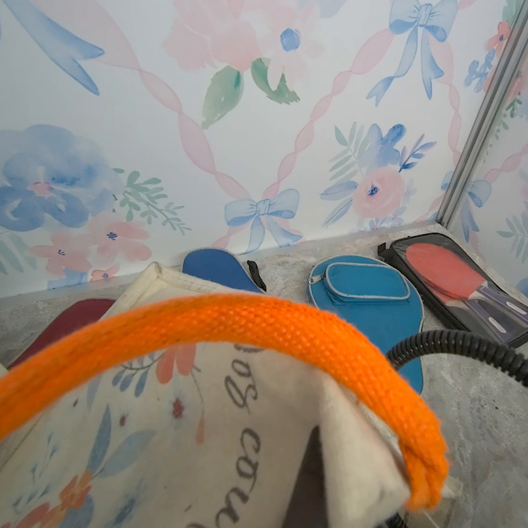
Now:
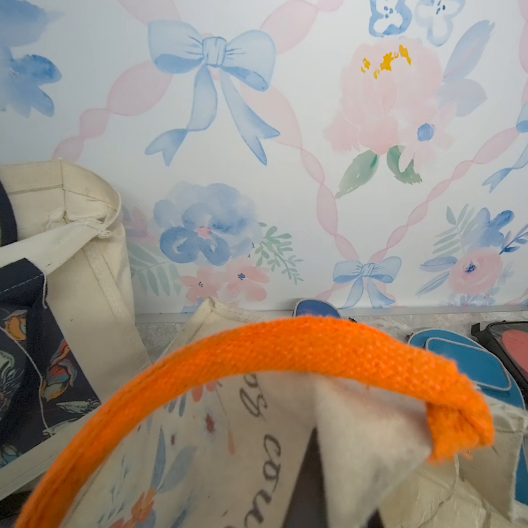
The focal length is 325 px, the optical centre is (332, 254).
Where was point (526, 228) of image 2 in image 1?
[420, 142]
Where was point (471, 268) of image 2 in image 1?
[374, 190]
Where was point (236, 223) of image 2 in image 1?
[83, 173]
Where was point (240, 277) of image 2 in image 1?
[111, 236]
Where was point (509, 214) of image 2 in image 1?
[400, 128]
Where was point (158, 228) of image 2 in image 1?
out of view
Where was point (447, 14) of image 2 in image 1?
out of view
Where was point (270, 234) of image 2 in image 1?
[133, 182]
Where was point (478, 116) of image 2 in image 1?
[347, 17]
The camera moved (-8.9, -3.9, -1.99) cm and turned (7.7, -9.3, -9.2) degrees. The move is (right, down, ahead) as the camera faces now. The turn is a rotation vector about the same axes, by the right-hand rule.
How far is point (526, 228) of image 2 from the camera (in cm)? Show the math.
Same point in image 1: (420, 142)
Lens distortion: small, but non-square pixels can throw off triangulation
Depth ~ 69.6 cm
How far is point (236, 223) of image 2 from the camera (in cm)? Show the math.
Same point in image 1: (83, 173)
Lens distortion: small
With the camera's turn undone = (83, 173) rotated by (-7.7, 9.3, 9.2) degrees = (174, 194)
Shift in x = 174 - 236 = -62 px
Pixels from centre = 174 - 332 = -158 px
Depth = (focal length * move right - pixels from centre * move ahead) / shift = (325 * (-8.9) - (-158) * (-1.99)) / (-62) = (-2892.5 - 314.42) / (-62) = -3206.92 / (-62) = 51.7 cm
